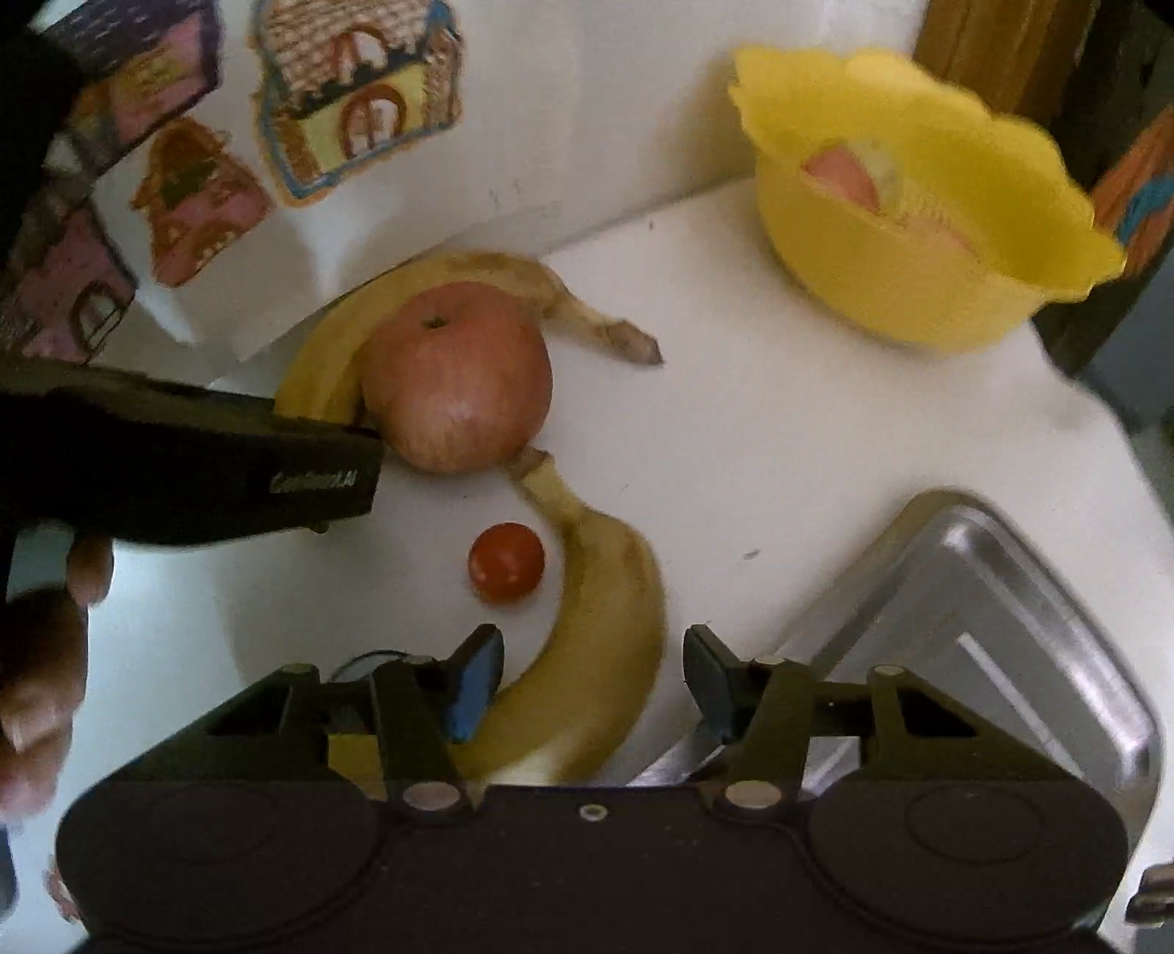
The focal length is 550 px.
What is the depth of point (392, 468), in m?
0.20
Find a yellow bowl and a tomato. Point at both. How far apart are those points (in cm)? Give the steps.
Yellow bowl: pixel (996, 180), depth: about 20.7 cm
Tomato: pixel (507, 558), depth: about 16.4 cm
Difference in the image plane: about 32.8 cm
Depth difference = 20.7 - 16.4 = 4.3 cm
Total distance = sqrt(difference in the image plane^2 + depth difference^2) = sqrt(32.8^2 + 4.3^2) = 33.1 cm
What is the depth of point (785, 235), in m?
0.23
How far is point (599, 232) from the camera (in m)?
0.27
